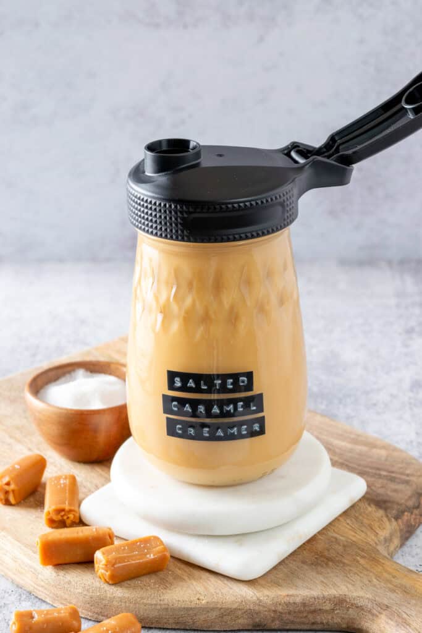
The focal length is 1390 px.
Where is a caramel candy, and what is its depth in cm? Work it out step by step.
Location: (73, 544)
Edges: (37, 552), (113, 535)
Size in pixels = √((113 - 37)² + (552 - 535)²) = 78 px
Physical size ≈ 3.2 cm
Depth = focal length · physical size / size in pixels = 1390 · 3.2 / 78 = 57.0 cm
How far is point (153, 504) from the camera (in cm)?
58.7
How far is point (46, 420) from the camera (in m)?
0.63
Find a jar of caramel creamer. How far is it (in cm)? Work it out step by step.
Location: (213, 321)
Edges: (195, 144), (228, 483)
Size in pixels = √((228 - 195)² + (483 - 144)²) = 341 px
Physical size ≈ 13.9 cm
Depth = focal length · physical size / size in pixels = 1390 · 13.9 / 341 = 56.7 cm
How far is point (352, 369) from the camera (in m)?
0.81
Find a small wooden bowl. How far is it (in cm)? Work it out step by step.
Location: (79, 422)
Edges: (32, 376), (115, 450)
Size in pixels = √((115 - 32)² + (450 - 376)²) = 111 px
Physical size ≈ 5.1 cm
Depth = focal length · physical size / size in pixels = 1390 · 5.1 / 111 = 63.9 cm
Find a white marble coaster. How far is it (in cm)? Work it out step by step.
Location: (232, 547)
Edges: (85, 522), (364, 494)
Size in pixels = √((364 - 85)² + (522 - 494)²) = 280 px
Physical size ≈ 11.8 cm
Depth = focal length · physical size / size in pixels = 1390 · 11.8 / 280 = 58.6 cm
